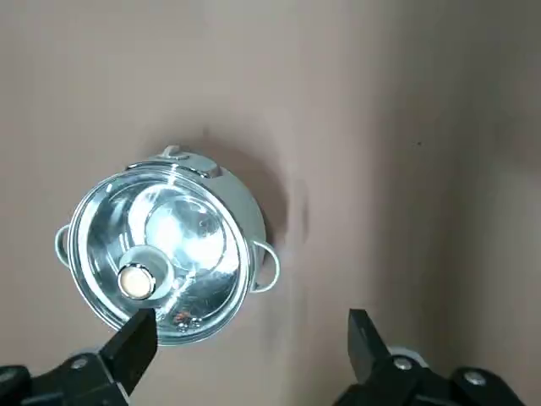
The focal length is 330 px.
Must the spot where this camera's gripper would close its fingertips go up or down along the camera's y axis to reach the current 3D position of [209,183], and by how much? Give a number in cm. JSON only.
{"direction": "up", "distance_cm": 8.2}

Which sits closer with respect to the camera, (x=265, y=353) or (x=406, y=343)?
(x=406, y=343)

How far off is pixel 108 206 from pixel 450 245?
513 mm

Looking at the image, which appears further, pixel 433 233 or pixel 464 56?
pixel 433 233

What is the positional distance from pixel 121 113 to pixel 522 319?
72.3 centimetres

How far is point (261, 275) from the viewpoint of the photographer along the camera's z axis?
0.55 metres

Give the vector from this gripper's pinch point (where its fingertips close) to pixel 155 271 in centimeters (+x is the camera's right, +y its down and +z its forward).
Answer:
(-12.6, 2.3, 22.4)

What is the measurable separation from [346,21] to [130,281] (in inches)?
17.46

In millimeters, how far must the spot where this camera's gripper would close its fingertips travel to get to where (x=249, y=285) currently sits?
283

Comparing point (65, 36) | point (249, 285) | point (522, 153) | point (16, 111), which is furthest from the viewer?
point (16, 111)

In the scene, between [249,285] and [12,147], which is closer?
[249,285]

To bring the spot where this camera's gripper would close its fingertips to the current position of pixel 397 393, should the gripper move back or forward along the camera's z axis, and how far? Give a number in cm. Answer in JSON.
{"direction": "back", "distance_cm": 7.3}

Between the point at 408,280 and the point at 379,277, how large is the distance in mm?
45

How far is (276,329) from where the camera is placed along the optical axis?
0.58 metres

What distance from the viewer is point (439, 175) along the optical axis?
485 mm

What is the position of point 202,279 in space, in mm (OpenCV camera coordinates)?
(-112, 115, 526)

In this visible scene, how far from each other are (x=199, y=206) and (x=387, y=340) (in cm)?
38.5

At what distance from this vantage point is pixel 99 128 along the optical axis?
53.7cm

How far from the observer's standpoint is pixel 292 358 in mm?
586

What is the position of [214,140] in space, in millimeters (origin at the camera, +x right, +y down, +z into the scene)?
(-91, -106, 518)

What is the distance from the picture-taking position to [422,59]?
1.491 feet

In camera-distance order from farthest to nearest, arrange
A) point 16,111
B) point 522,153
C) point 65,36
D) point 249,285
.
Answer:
point 16,111
point 65,36
point 522,153
point 249,285

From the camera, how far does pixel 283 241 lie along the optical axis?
540mm

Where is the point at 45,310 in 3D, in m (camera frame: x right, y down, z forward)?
(-0.442, 0.201, 0.632)

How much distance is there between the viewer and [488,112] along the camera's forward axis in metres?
0.46

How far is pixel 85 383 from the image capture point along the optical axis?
0.09 meters

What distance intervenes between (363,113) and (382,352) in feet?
1.41
